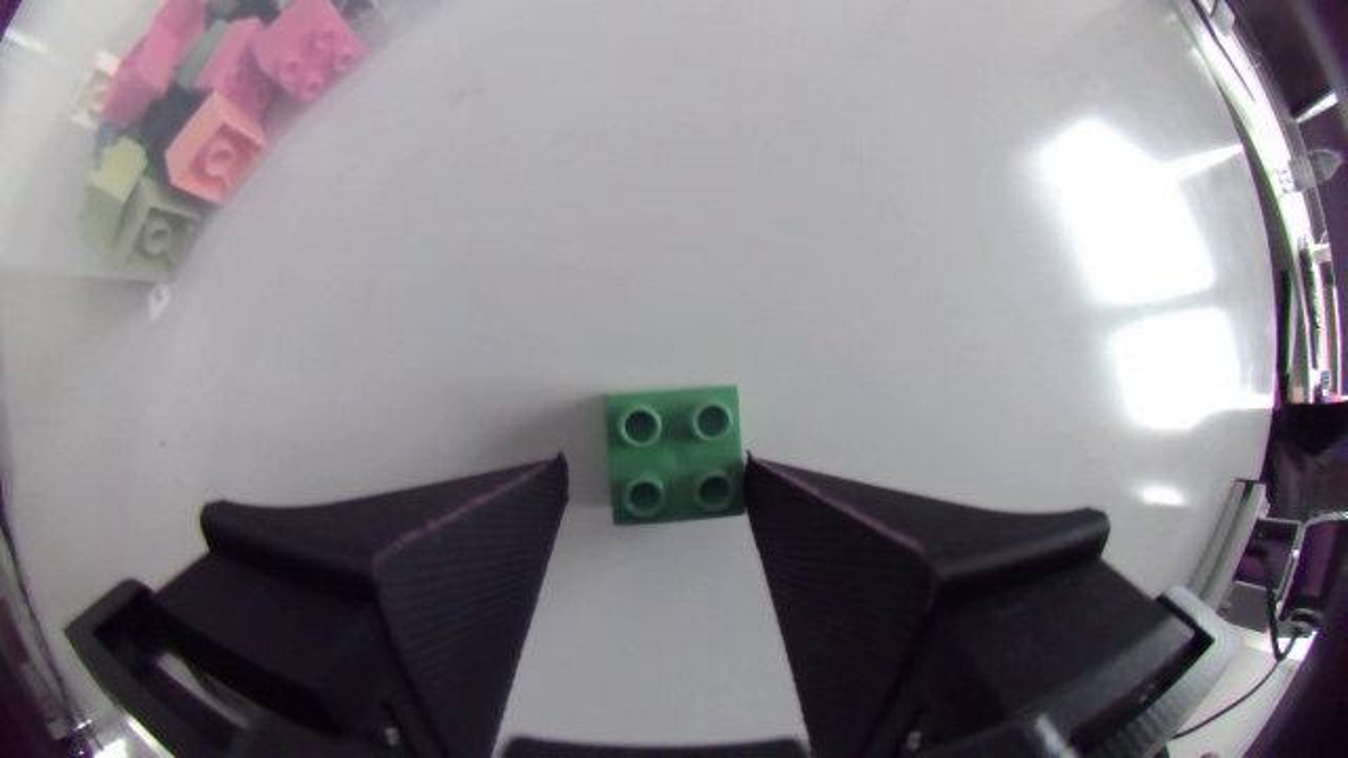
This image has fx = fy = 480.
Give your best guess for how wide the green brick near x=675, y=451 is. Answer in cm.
2.9cm
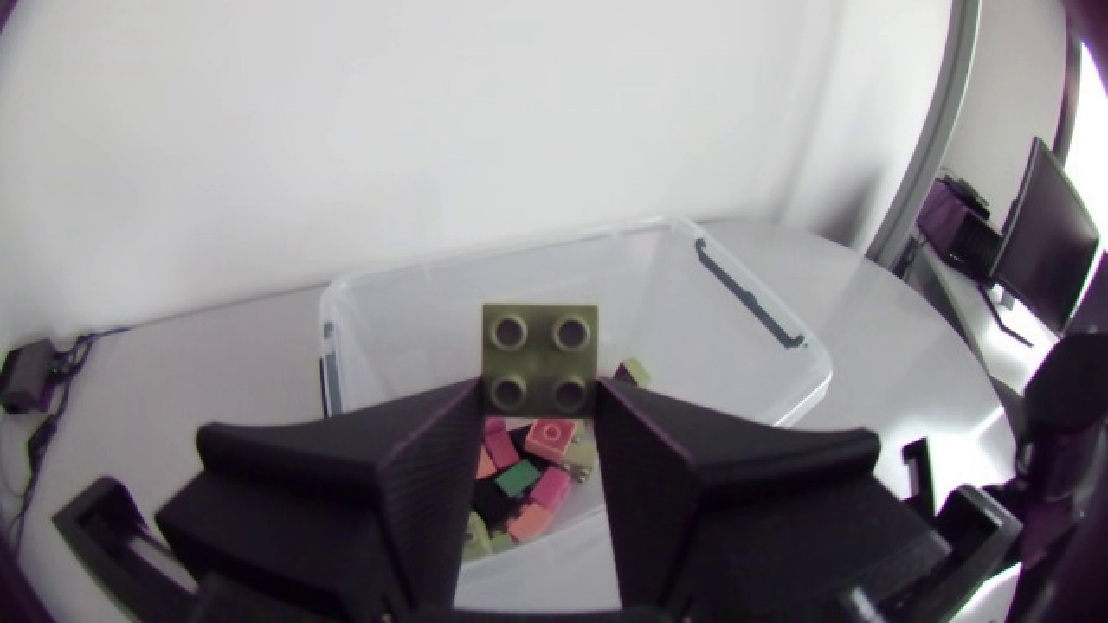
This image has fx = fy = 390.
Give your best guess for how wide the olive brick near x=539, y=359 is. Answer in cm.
3.0cm
